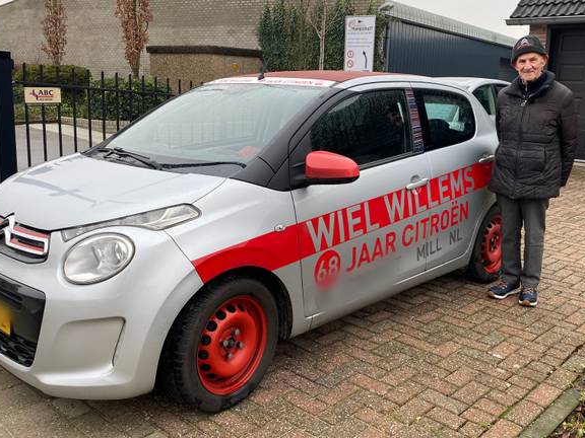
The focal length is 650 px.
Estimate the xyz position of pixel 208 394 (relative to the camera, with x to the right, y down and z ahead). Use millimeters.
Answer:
(-396, 836, 3097)

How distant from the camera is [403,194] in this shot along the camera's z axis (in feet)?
13.2

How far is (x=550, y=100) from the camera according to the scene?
4366mm

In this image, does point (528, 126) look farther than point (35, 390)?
Yes

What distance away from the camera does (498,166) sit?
183 inches

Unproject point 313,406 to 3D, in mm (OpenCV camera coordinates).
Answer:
(106, 946, 3267)

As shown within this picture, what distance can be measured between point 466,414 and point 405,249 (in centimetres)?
121

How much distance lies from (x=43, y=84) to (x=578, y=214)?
6.30 m

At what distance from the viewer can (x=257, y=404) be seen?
10.8 ft

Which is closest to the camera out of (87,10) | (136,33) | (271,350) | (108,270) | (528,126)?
(108,270)

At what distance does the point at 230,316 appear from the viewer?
3.12 m

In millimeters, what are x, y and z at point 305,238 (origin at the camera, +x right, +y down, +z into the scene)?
(68, 104, 3414)

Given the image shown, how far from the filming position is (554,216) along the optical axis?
7.81 m

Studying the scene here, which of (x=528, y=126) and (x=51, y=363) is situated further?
(x=528, y=126)

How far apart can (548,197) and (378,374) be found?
6.25 feet

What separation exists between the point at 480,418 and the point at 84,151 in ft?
9.16

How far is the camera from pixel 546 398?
3359 millimetres

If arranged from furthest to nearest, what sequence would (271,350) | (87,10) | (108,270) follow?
(87,10) → (271,350) → (108,270)

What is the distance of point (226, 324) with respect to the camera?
10.2ft

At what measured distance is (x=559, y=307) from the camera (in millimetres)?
4722

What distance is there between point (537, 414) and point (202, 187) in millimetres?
2025

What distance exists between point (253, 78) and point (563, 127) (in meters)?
2.14

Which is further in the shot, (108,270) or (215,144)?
(215,144)
